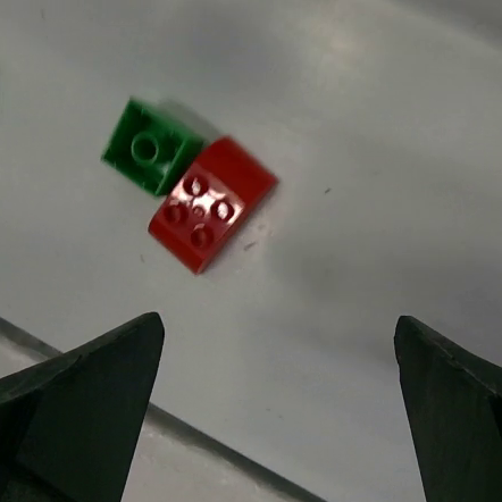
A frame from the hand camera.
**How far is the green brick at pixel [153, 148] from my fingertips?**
11.3 centimeters

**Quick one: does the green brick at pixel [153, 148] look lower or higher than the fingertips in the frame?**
higher

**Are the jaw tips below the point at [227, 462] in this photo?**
no

